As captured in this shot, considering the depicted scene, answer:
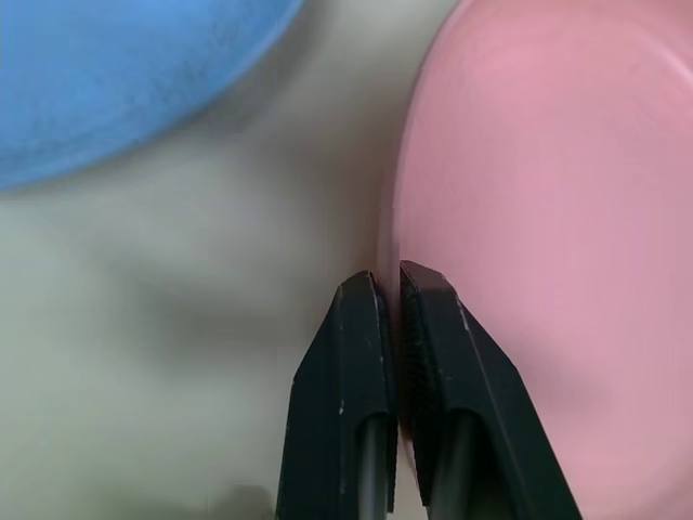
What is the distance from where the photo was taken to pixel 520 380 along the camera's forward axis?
0.064 metres

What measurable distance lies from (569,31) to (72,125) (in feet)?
0.528

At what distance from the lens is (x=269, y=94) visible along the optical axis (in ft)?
0.448

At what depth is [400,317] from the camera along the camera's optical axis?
80mm

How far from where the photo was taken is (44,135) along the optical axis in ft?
0.376

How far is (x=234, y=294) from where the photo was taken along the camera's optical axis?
0.416ft

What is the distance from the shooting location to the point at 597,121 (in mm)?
152

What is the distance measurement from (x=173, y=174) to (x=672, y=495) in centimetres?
19.5

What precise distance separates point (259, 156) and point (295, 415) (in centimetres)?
9.2

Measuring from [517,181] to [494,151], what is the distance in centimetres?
1.2

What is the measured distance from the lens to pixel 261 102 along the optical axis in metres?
0.136

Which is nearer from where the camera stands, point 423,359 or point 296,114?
point 423,359

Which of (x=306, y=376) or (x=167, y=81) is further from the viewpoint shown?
(x=167, y=81)

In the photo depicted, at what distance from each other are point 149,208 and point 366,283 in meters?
0.072

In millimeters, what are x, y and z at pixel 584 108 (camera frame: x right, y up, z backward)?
(86, 53, -149)

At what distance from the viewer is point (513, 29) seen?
13.0 centimetres

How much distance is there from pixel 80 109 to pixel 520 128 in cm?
13.1

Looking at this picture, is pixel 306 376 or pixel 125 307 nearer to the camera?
pixel 306 376

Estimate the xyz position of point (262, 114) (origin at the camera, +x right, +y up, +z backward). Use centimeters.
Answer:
(-2.5, 4.6, -13.5)

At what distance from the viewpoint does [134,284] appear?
0.390ft

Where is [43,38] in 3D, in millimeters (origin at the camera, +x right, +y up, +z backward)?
(-85, 63, -120)
